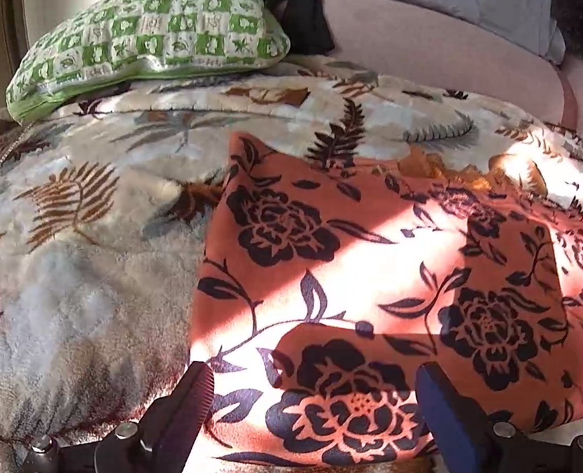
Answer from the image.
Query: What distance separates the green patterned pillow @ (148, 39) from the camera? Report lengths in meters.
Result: 0.392 meters
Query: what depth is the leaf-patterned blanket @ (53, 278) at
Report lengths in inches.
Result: 7.2 inches
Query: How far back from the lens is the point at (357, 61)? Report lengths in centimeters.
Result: 56.1 centimeters
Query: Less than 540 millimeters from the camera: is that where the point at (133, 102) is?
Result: yes
